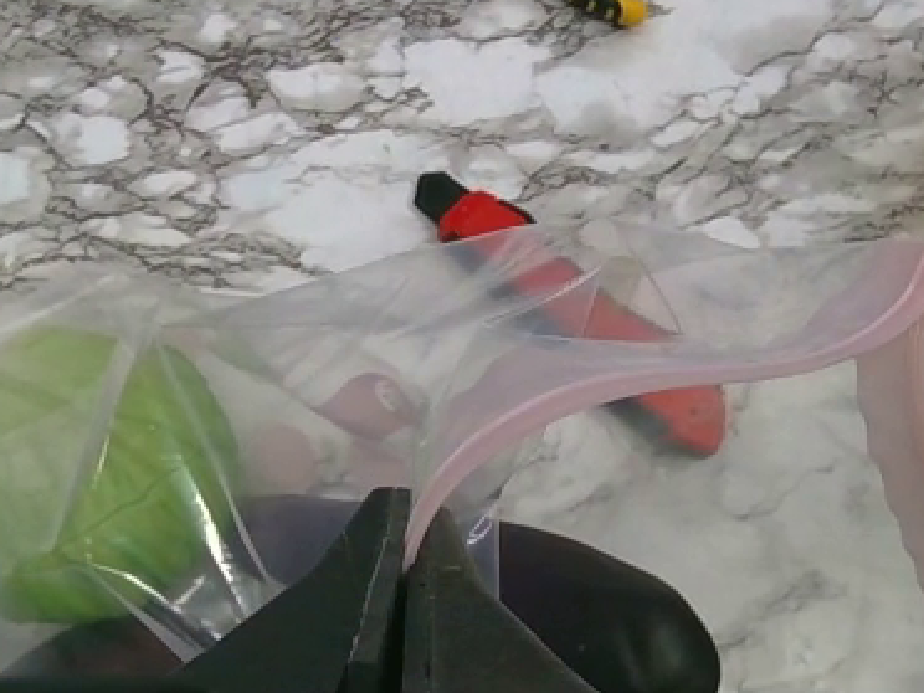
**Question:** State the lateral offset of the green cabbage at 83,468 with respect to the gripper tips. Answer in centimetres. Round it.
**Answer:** 10 left

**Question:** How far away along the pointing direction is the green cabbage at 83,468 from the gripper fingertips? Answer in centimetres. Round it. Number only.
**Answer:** 9

